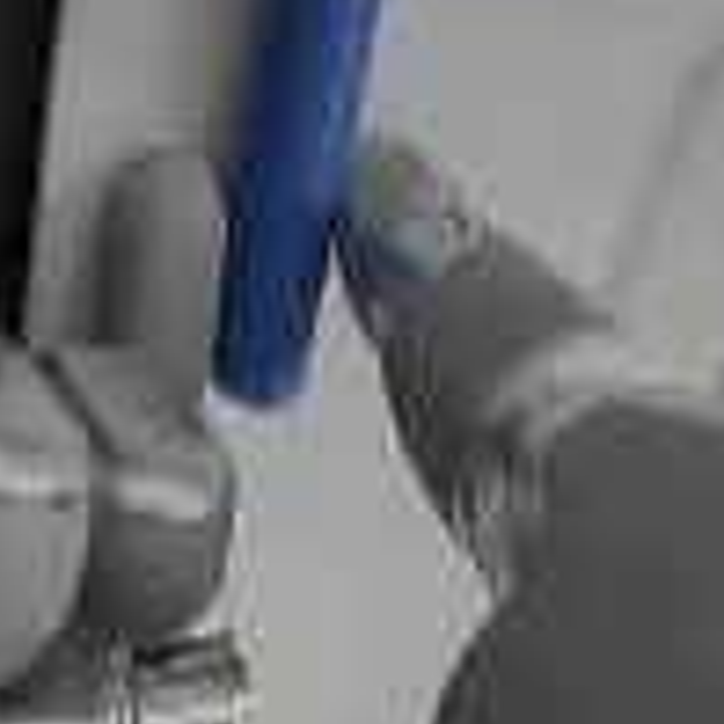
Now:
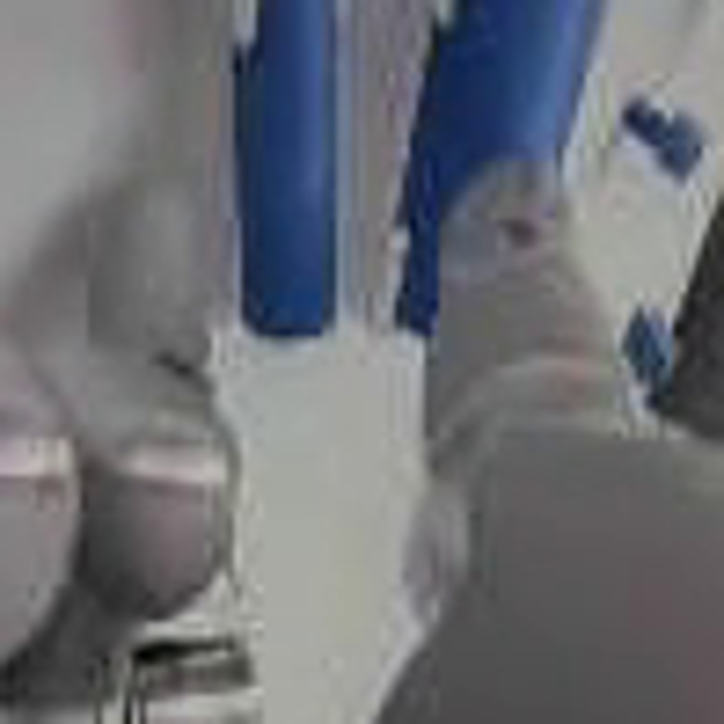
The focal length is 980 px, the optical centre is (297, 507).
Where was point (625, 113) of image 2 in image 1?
out of view
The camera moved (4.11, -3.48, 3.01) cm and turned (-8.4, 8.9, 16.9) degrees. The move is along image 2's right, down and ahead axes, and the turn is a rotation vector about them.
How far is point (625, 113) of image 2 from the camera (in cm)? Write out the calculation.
Match in image 1: out of view, so can't triangulate
Depth by eye ≈ 24.0 cm
